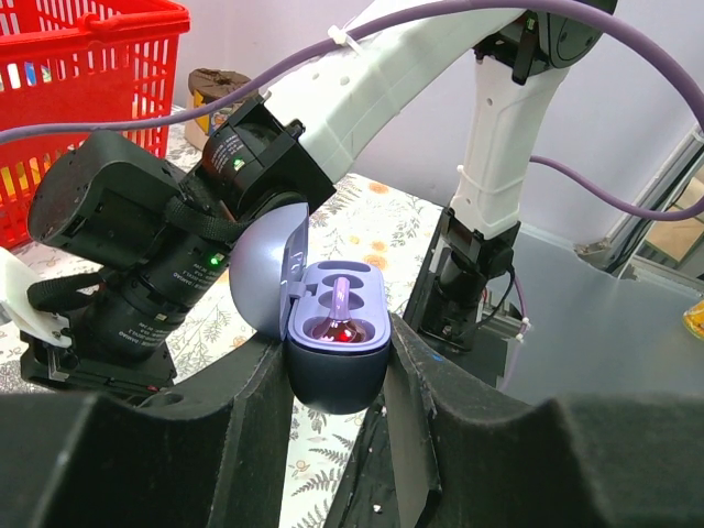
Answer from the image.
From the camera's viewpoint, is point (211, 385) closer in than point (656, 207)? Reply YES or NO.

YES

Which has the lower depth value, point (537, 110) or point (366, 360)?

point (366, 360)

depth check: point (420, 365) beyond point (147, 108)? Reply YES or NO.

NO

Depth to point (305, 370), please. Report lengths in m. Round it.

0.11

In the actual world, point (366, 360) is how far from point (211, 385)? Report lengths in m. Round it.

0.04

